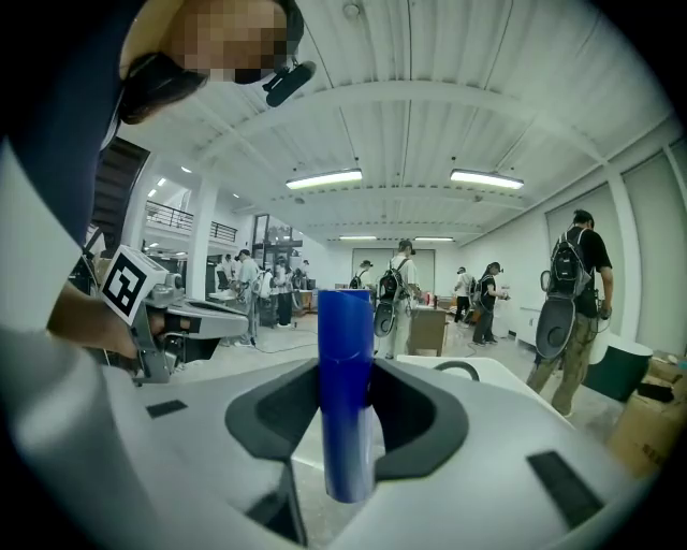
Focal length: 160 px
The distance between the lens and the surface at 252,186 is 2.81 metres.
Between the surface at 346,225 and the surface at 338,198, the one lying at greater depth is the surface at 346,225.
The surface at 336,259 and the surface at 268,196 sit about 2.69 metres from each other.
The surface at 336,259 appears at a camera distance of 5.13 metres.
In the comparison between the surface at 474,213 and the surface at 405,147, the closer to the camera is the surface at 405,147.
